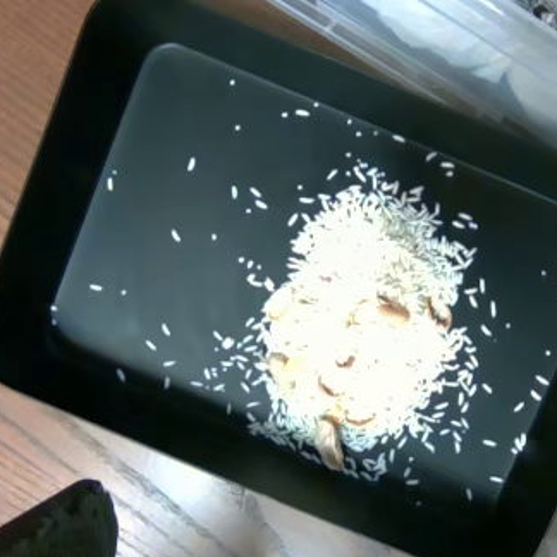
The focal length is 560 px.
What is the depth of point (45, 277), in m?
0.274
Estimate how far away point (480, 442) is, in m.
0.284
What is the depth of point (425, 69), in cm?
26.1
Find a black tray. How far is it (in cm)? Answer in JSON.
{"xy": [181, 76], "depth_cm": 27.5}
